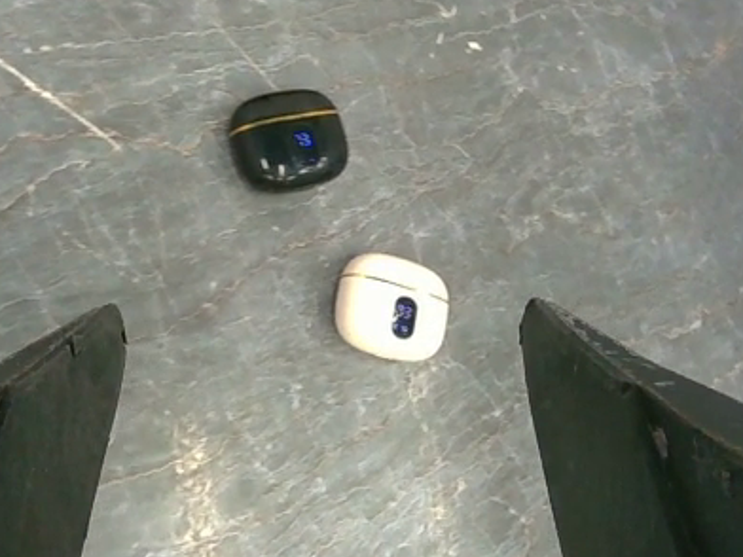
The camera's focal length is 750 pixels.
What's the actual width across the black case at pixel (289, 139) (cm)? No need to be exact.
5
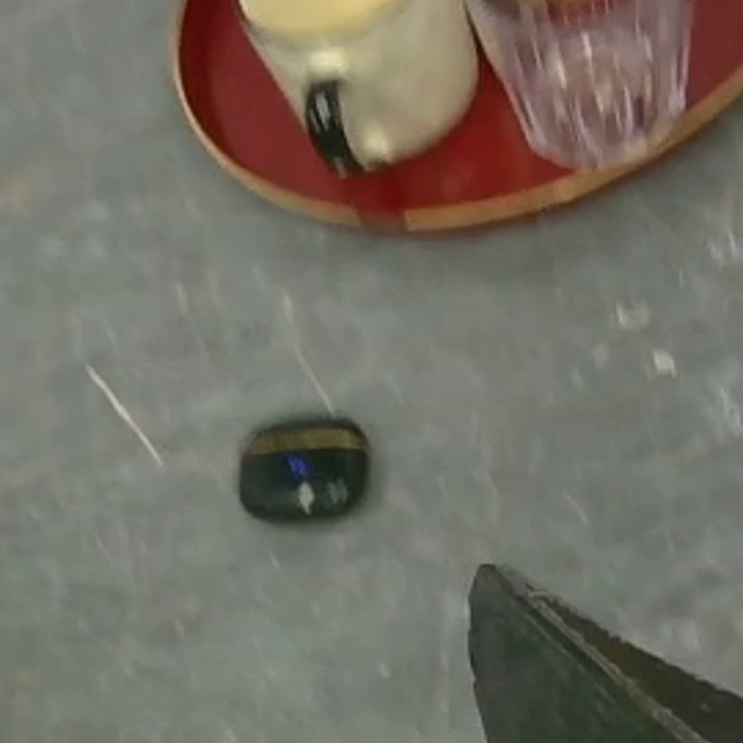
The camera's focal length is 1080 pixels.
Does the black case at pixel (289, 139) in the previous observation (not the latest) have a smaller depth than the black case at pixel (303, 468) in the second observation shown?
yes
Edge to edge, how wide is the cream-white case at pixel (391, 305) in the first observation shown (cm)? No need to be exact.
5
